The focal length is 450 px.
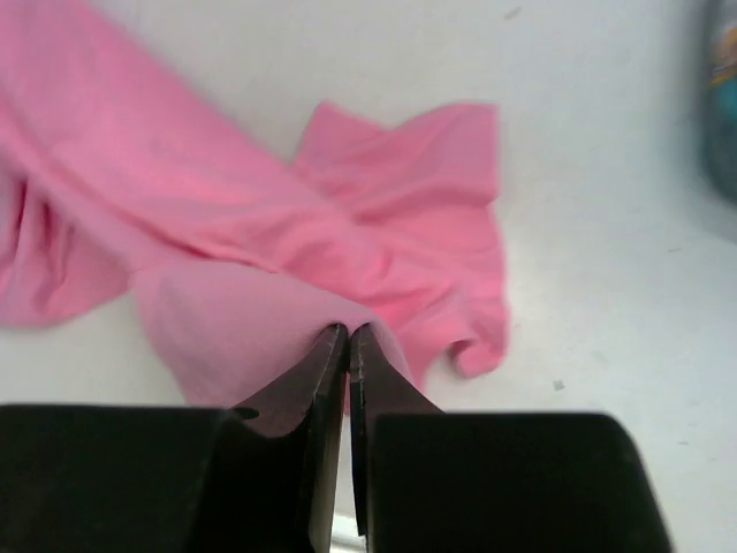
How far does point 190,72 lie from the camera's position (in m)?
0.414

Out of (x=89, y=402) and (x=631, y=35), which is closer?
(x=89, y=402)

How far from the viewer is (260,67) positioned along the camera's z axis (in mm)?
417

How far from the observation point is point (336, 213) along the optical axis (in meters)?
0.377

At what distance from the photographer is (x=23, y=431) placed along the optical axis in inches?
1.32

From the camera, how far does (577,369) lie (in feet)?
1.334

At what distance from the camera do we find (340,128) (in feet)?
1.359

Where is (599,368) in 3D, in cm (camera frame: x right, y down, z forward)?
(20.9, 7.7, 40.7)

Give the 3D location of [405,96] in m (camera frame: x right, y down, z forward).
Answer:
(0.035, -0.174, 0.419)

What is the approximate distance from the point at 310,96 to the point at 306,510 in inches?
16.11

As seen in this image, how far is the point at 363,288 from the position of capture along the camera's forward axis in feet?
1.230

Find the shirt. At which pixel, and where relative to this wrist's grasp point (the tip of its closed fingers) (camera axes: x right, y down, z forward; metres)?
(288, 230), offset (-0.056, -0.057, 0.198)

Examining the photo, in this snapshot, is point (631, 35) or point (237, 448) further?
point (631, 35)

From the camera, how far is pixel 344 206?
394 millimetres

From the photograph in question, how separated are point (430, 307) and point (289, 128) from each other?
207mm

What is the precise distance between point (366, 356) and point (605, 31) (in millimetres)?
471

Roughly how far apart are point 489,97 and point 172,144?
285mm
